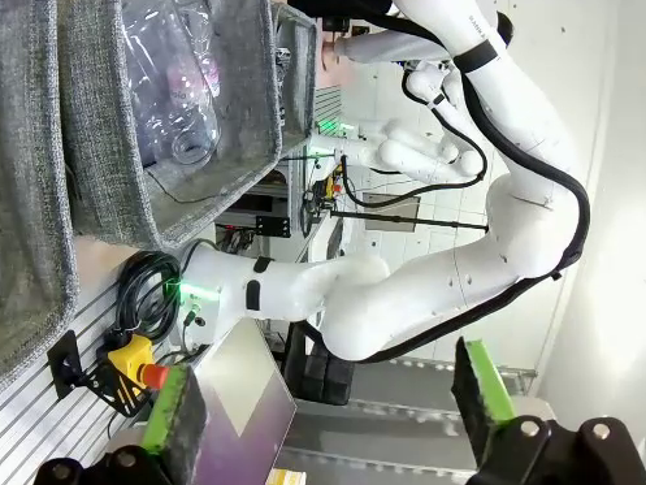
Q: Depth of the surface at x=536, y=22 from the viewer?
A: 289.1 centimeters
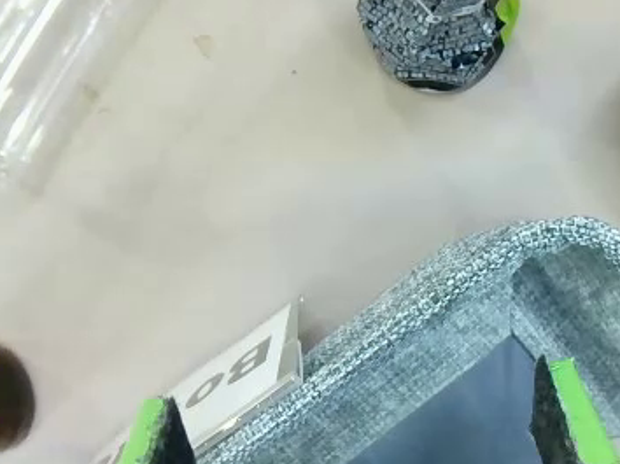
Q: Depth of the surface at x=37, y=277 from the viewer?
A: 27.6 centimeters
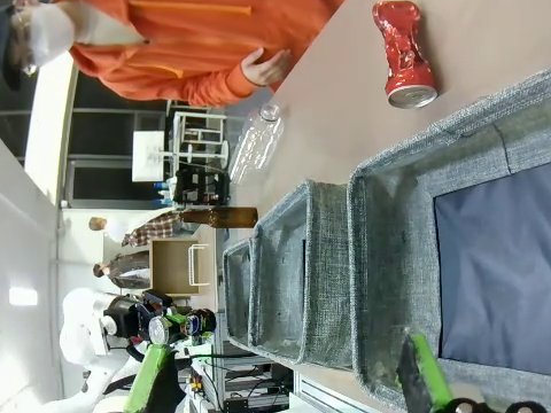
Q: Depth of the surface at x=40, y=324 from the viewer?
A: 405.0 centimeters
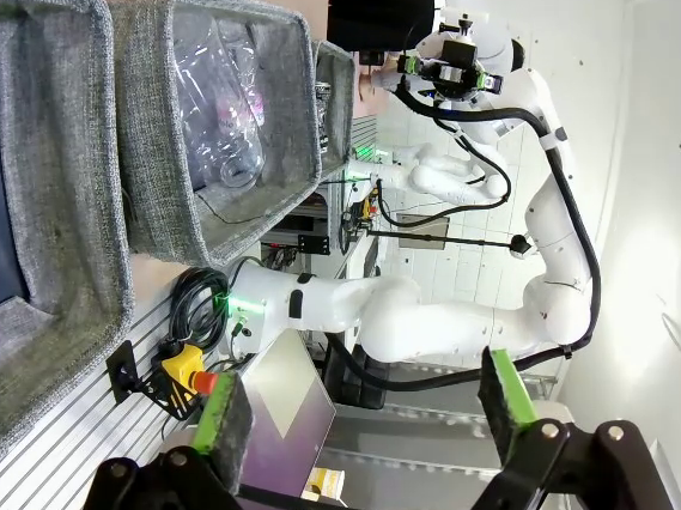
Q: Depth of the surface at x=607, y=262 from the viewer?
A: 301.8 centimeters
